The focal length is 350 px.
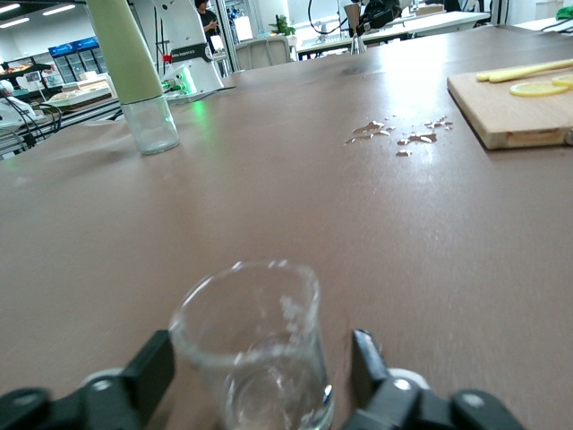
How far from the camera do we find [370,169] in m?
0.342

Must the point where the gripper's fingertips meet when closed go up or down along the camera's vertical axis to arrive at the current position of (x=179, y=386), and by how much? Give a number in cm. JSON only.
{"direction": "down", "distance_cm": 1.9}

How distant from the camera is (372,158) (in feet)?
1.216

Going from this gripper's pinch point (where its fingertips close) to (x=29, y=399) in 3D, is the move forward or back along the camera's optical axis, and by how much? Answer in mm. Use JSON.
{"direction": "back", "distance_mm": 67}

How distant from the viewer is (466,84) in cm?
51.0

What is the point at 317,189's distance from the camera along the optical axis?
324 millimetres

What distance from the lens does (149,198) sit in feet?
1.271

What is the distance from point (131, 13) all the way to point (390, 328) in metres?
0.567

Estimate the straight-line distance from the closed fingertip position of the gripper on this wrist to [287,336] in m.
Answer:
0.013

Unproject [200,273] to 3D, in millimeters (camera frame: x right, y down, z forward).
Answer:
(-61, 39, 238)

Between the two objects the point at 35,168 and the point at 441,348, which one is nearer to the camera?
the point at 441,348

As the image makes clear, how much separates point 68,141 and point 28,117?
826 mm

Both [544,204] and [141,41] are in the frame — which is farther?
[141,41]

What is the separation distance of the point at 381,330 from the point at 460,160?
0.720 ft

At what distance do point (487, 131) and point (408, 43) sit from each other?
1.301 meters

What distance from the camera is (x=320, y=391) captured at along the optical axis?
141 mm

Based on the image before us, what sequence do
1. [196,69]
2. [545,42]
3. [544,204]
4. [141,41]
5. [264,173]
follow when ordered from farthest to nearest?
[196,69] > [545,42] > [141,41] > [264,173] > [544,204]

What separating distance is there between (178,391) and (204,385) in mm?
13

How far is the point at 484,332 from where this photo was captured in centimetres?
15.5

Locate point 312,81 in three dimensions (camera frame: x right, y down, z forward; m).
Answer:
(0.066, -0.375, 0.958)

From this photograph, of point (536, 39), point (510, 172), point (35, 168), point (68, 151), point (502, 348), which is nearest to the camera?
point (502, 348)

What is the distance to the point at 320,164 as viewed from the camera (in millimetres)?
383

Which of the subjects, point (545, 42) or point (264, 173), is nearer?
point (264, 173)

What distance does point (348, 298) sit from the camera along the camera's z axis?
0.623 feet

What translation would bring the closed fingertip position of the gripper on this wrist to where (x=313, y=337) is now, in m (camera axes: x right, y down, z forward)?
(0.023, -0.001, 0.004)

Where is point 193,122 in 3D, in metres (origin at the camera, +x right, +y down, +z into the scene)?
(-0.204, -0.203, 0.744)

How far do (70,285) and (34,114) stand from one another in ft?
5.354
